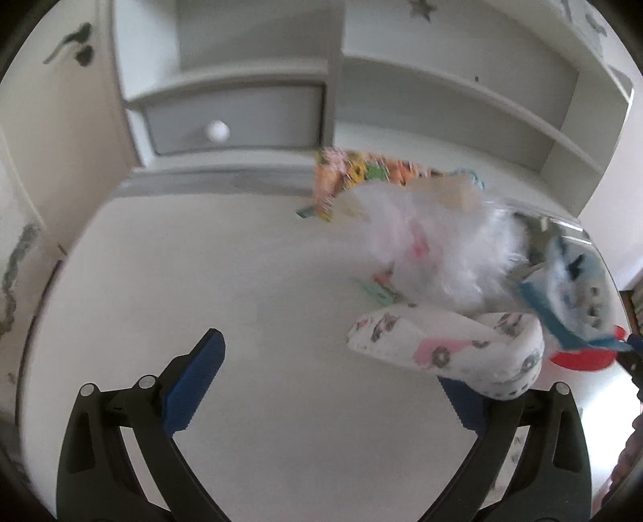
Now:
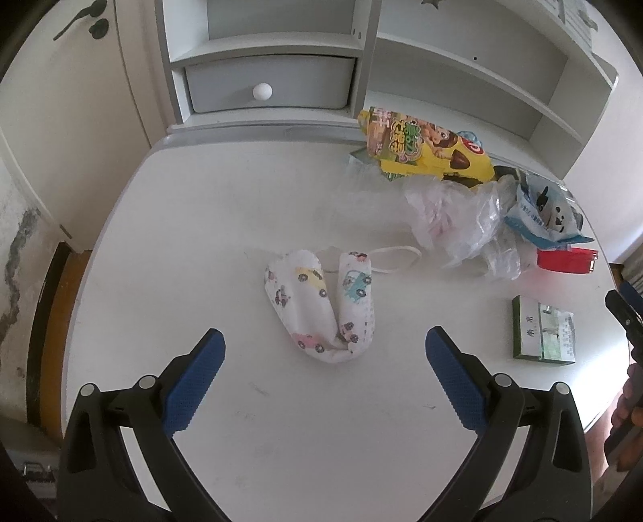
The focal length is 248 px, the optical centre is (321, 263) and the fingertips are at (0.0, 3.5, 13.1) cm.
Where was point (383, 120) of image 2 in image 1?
[337, 163]
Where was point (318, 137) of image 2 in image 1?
[273, 187]
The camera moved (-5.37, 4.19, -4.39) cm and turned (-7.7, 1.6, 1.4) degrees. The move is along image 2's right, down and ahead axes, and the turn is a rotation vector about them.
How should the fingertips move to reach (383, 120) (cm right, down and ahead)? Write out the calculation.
Same point in image 1: (337, 163)
Lens distortion: too large to triangulate
Estimated depth ≈ 20.6 cm
Right of the camera ≈ 6.1 cm
Down from the camera ≈ -13.9 cm
Offset = (right, down, depth) − fingertips = (6.1, -13.9, 20.6) − (0.0, 3.5, 13.1) = (6.1, -17.4, 7.5) cm
Is that point where the fingertips would close? no
